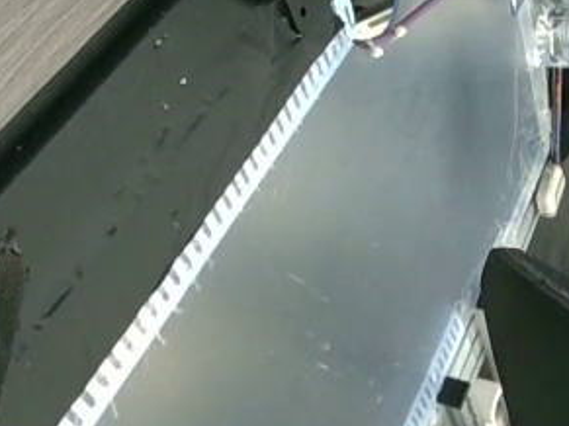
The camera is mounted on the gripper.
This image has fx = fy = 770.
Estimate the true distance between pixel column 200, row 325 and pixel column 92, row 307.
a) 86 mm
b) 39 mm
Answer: a
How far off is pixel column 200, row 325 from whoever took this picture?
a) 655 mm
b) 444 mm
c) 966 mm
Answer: b
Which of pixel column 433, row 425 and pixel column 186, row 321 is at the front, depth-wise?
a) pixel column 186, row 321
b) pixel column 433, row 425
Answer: a
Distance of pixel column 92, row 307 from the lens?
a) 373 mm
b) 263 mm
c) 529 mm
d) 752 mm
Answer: a
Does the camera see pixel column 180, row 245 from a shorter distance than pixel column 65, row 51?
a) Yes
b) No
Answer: b
